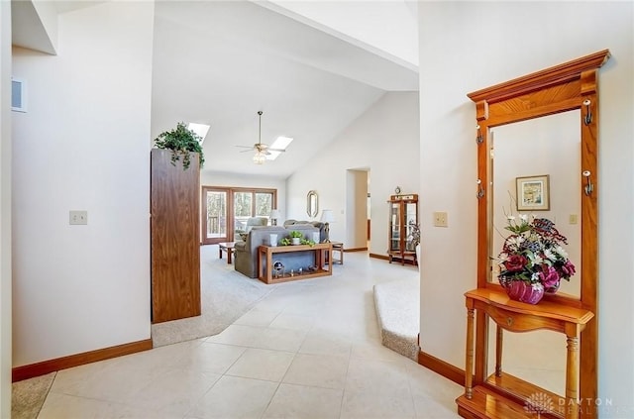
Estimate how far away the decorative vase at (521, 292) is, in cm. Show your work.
Edge pixels: (503, 287), (544, 294)
Real span ≈ 21.2 cm
Apparent span = √((544 − 503)² + (294 − 287)²) = 42 px
Focal length ≈ 300 px
Depth = focal length × real span ÷ apparent span = 300 × 21.2 ÷ 42 = 151.4 cm
